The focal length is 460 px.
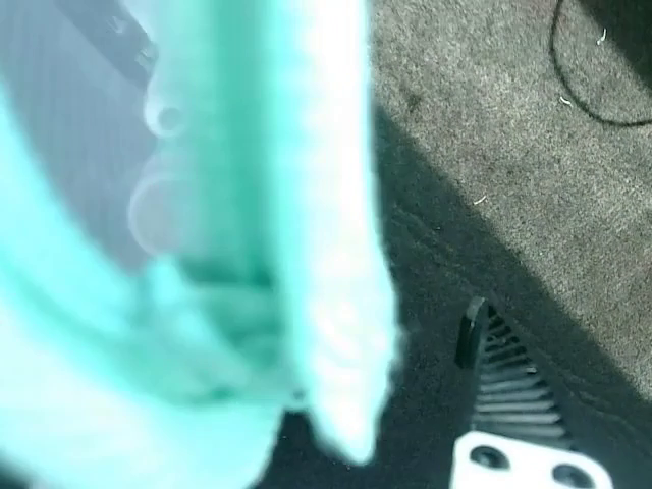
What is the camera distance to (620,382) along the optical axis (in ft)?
0.890

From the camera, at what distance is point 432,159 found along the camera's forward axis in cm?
24.0

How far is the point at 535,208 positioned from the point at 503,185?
0.073ft

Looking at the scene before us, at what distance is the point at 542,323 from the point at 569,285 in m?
0.026

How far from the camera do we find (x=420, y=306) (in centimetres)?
25.3

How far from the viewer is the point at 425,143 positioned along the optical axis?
0.784ft

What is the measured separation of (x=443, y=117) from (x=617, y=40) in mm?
102

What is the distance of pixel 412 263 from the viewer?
0.248 meters

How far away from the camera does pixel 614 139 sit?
0.249 m

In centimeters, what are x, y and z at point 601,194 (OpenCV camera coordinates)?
(14.4, -2.8, 25.3)

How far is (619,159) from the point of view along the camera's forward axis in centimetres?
25.2

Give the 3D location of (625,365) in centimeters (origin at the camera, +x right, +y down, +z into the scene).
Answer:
(16.8, 7.1, 27.0)

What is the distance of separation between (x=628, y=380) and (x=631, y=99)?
0.161 meters

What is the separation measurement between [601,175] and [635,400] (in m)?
0.137

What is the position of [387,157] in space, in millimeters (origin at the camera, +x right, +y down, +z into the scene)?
(25, -45, 237)

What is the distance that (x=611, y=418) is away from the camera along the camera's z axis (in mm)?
274

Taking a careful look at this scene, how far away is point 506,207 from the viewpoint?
249 millimetres
